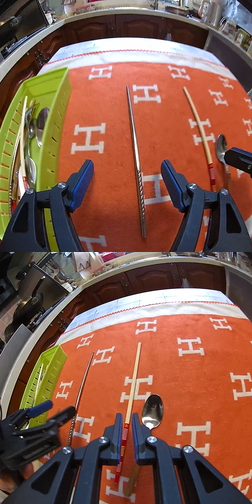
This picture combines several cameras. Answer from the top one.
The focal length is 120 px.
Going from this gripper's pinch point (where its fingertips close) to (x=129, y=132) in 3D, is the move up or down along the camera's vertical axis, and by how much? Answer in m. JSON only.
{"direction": "up", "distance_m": 0.032}

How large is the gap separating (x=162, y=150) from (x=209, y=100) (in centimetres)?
15.6

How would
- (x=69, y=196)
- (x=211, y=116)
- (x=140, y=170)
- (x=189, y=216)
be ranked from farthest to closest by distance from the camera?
1. (x=211, y=116)
2. (x=140, y=170)
3. (x=69, y=196)
4. (x=189, y=216)

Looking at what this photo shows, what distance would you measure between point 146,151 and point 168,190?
6.4 centimetres

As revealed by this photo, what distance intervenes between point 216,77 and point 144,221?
0.376m

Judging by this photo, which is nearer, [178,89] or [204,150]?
[204,150]

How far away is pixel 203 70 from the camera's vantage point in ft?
0.842

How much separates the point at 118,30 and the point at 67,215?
94.0cm

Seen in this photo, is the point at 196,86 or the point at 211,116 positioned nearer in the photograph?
the point at 211,116

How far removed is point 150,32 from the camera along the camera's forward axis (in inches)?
26.10

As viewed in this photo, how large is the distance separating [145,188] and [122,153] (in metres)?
0.053

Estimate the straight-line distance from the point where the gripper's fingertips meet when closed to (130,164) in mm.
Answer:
13

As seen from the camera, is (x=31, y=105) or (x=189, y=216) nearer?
(x=189, y=216)

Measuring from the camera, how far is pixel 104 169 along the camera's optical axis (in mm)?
135

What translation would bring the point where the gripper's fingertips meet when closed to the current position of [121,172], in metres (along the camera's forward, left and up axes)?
(0.006, 0.005, -0.014)

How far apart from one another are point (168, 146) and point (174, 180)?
0.240 feet

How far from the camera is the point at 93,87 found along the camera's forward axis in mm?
206

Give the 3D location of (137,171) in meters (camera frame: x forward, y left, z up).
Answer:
(0.133, -0.013, -0.053)

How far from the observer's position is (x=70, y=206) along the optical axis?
5.8 cm

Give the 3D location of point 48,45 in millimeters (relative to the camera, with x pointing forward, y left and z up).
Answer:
(428, 409, 435)

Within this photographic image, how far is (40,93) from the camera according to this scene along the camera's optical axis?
0.199 m

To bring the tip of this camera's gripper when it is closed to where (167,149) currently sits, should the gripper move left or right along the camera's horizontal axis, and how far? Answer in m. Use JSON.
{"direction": "right", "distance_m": 0.055}

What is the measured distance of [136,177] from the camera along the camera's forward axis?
0.426ft

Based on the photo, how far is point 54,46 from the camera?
18.97 inches

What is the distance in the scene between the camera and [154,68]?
9.37 inches

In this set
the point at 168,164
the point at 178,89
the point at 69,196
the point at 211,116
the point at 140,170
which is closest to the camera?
the point at 69,196

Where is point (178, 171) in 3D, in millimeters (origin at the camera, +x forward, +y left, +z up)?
(133, -68, -57)
